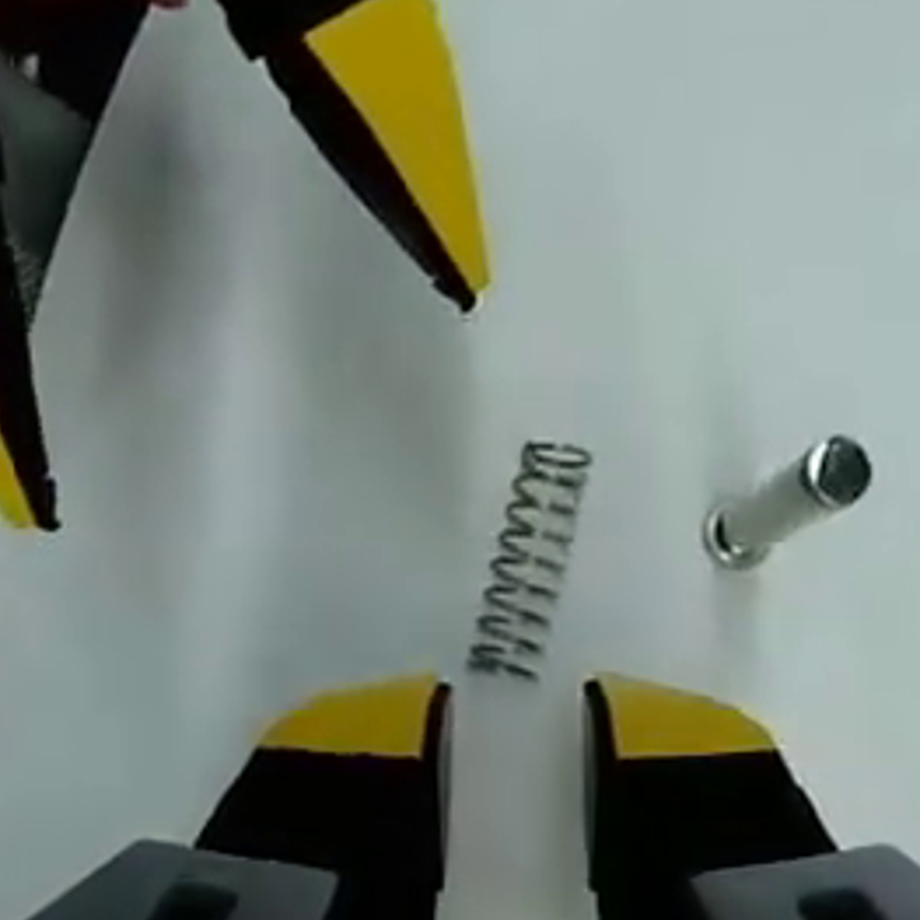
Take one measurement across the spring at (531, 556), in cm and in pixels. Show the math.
Real span ≈ 5.2 cm
Edge pixels: (501, 673), (561, 447)
Apparent span = √((561 - 501)² + (673 - 447)²) = 234 px
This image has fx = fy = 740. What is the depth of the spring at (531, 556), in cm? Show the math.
Depth = focal length × real span / apparent span = 740 × 5.2 / 234 = 16.4 cm
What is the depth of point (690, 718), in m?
0.09
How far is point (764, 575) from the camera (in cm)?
15.5
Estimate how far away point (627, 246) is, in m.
0.19
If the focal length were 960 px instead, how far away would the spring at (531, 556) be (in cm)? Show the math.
Depth = focal length × real span / apparent span = 960 × 5.2 / 234 = 21.3 cm
